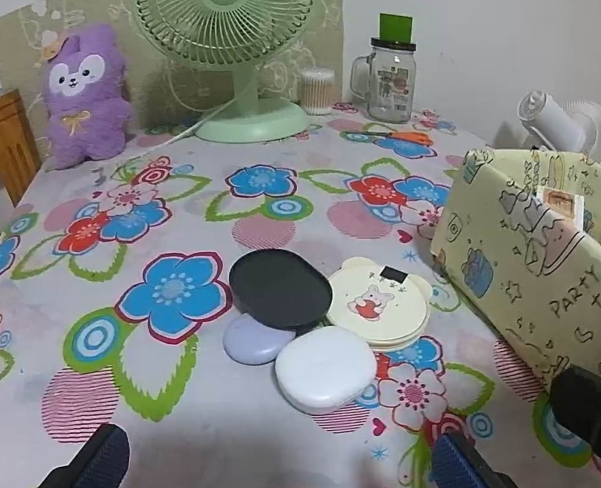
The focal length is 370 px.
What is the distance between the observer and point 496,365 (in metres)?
0.207

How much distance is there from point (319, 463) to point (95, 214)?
335 mm

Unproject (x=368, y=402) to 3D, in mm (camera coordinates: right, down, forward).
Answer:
(38, 85, 188)

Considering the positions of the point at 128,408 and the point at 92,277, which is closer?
the point at 128,408

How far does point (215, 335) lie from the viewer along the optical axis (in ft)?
0.739

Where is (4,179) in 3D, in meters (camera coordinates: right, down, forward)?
(-0.493, -0.141, 0.485)

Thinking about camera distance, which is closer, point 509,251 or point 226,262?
point 509,251

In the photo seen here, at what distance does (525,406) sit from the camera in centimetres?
18.2

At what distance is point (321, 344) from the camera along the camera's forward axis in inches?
7.87

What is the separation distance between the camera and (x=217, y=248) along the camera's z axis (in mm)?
299

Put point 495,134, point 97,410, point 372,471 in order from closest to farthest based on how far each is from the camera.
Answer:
point 372,471
point 97,410
point 495,134

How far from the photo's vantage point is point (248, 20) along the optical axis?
0.370 m

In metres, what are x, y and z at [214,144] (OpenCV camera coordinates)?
(-0.115, -0.141, 0.495)

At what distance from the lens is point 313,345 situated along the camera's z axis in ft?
0.656

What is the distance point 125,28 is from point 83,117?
6.87 inches

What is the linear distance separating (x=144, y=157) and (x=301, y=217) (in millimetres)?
271

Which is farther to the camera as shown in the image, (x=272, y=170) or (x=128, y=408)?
(x=272, y=170)

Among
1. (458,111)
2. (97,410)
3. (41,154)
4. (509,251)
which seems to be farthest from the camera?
(458,111)

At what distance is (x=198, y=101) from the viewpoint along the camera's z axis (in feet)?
1.973

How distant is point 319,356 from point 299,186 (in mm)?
227

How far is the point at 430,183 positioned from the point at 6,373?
44.1cm

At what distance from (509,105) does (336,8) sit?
51.0cm

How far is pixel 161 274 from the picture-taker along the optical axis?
0.273 metres
